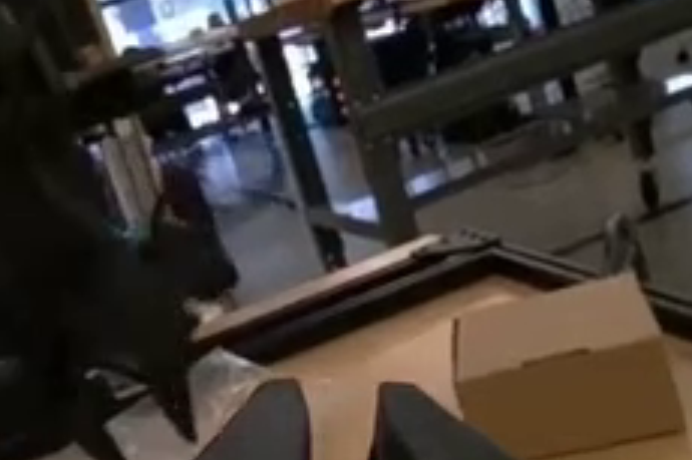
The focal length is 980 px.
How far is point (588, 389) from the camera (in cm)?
48.8
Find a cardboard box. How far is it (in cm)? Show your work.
Position in the image: (561, 362)
Endpoints: (458, 400), (663, 350)
Span in pixels = √((663 − 458)² + (400 − 350)²) = 211 px
True span ≈ 10.2 cm
Distance = focal length × true span ÷ span in pixels = 980 × 10.2 ÷ 211 = 47.4 cm
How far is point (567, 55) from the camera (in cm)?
257.6
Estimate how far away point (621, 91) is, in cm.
300.0
